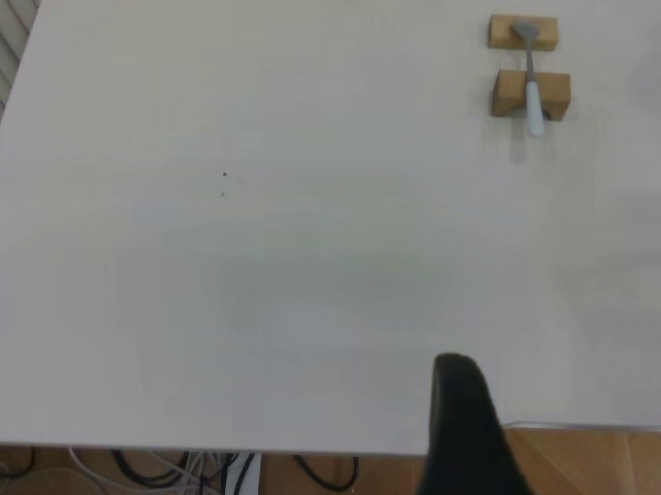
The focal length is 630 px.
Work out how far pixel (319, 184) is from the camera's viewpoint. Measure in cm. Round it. 55 centimeters.
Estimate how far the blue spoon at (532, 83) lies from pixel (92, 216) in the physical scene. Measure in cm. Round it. 39 centimeters.
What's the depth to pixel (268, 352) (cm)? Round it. 49 centimeters.
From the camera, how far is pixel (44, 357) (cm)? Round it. 49 centimeters.
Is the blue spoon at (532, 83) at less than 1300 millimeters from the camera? Yes.
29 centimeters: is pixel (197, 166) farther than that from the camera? Yes.
